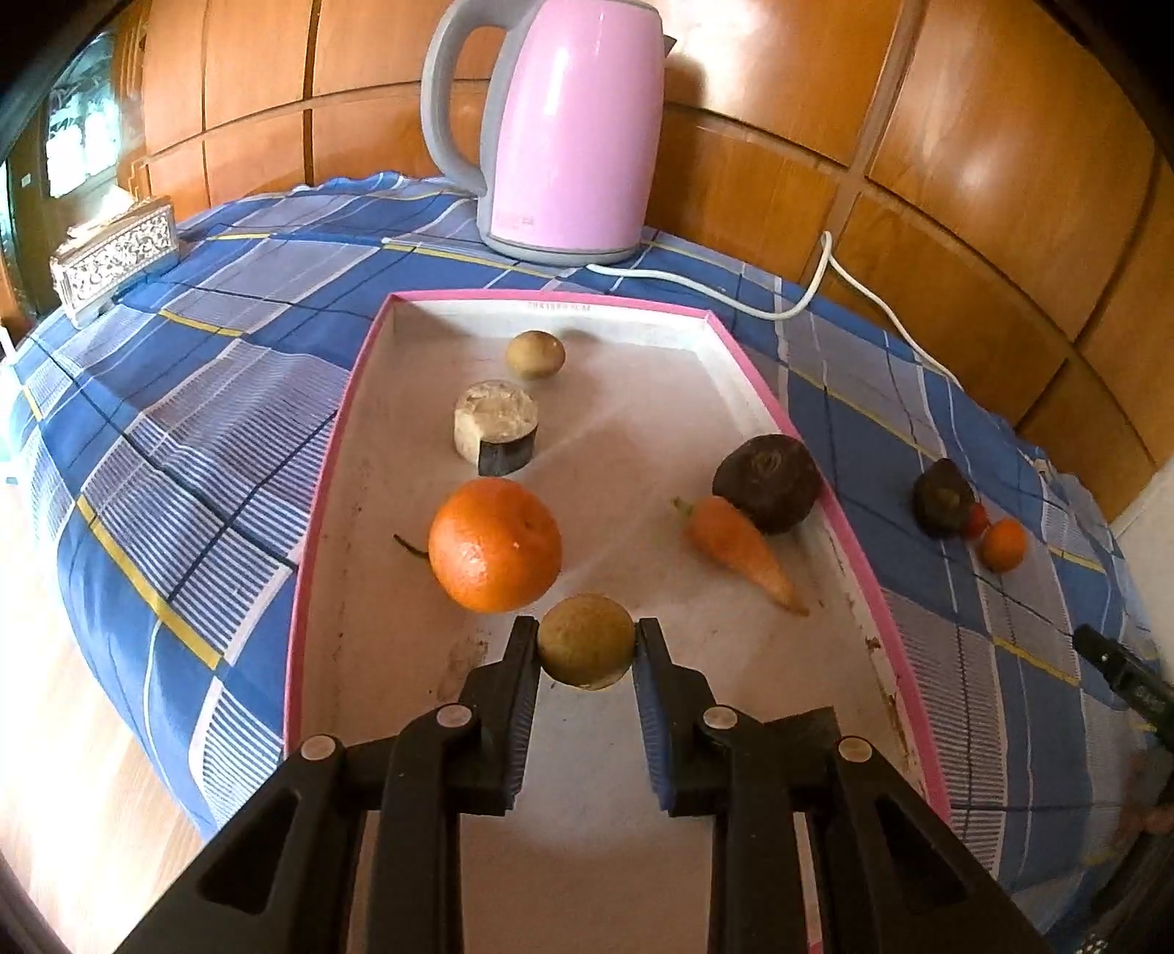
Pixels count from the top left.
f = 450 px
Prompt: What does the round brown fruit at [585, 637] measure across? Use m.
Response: Maybe 0.023 m.

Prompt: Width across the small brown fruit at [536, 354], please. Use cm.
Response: Roughly 2.8 cm.

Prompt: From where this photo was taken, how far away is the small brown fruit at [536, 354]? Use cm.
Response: About 20.2 cm from the camera.

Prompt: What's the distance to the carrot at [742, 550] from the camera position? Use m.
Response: About 0.155 m from the camera.

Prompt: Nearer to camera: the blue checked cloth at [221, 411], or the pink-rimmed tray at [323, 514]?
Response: It looks like the pink-rimmed tray is nearer.

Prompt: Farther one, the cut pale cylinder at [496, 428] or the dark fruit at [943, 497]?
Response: Farther: the dark fruit

